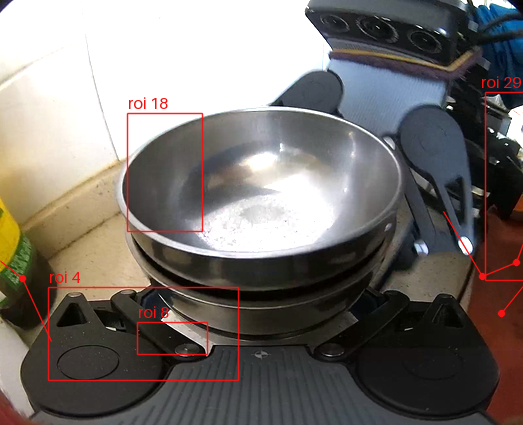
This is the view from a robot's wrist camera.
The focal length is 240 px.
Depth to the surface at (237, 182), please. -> 14.2 centimetres
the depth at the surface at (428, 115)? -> 8.5 centimetres
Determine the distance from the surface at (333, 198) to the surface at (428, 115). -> 6.7 centimetres
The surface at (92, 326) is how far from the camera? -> 6.2 centimetres
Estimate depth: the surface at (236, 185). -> 14.3 centimetres
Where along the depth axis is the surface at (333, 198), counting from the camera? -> 12.5 centimetres
